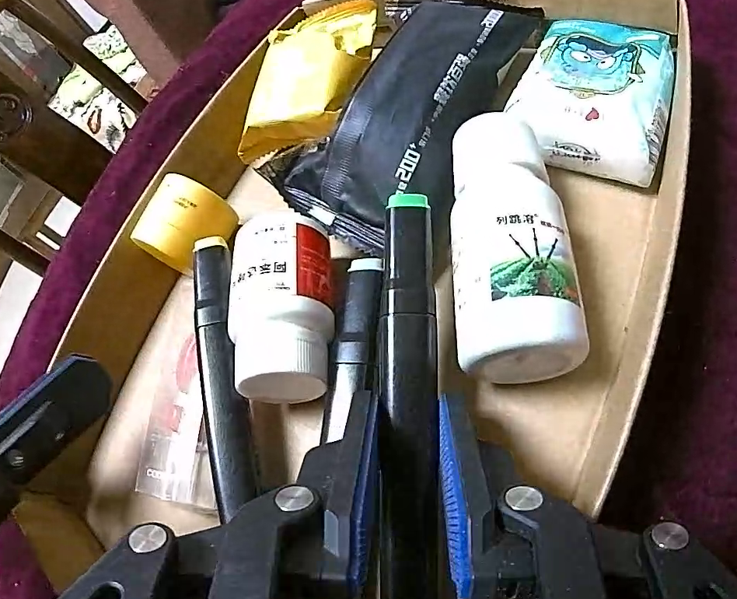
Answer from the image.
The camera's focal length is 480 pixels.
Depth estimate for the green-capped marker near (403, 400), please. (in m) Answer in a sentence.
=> The range from the camera to the green-capped marker near (403, 400) is 0.118 m.
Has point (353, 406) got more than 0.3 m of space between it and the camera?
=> no
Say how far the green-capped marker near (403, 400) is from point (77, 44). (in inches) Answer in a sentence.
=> Taking depth into account, the green-capped marker near (403, 400) and point (77, 44) are 36.1 in apart.
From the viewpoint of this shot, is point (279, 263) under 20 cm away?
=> yes
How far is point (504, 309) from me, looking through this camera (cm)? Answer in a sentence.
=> The estimated depth of point (504, 309) from the camera is 11.0 cm.
